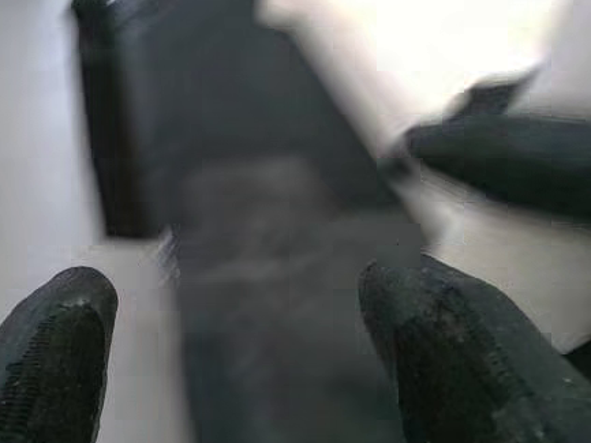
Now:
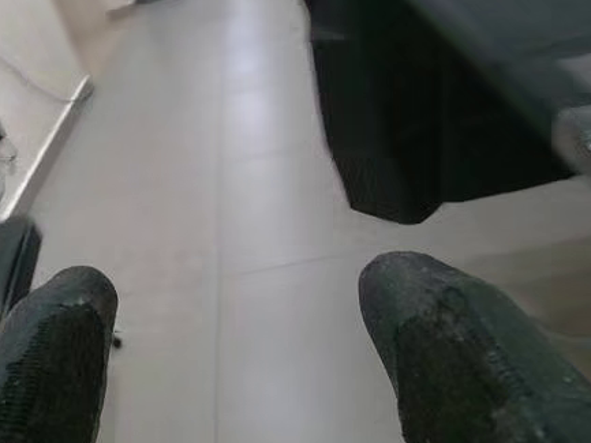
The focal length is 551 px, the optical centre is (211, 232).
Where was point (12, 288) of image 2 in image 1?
out of view
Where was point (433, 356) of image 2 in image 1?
on the gripper
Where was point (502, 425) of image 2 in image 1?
on the gripper
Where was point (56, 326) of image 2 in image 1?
on the gripper
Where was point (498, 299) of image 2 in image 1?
on the gripper
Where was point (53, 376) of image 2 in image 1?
on the gripper
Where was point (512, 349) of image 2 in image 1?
on the gripper
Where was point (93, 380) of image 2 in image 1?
on the gripper
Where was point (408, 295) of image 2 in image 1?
on the gripper
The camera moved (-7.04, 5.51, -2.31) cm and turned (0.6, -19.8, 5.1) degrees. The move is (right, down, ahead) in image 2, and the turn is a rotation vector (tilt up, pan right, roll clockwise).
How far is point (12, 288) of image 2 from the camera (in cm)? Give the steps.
Match in image 1: out of view, so can't triangulate
Estimated depth ≈ 78.4 cm
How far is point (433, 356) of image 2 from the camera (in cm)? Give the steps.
Match in image 1: it moves with the camera, so can't triangulate
Estimated depth ≈ 7.3 cm
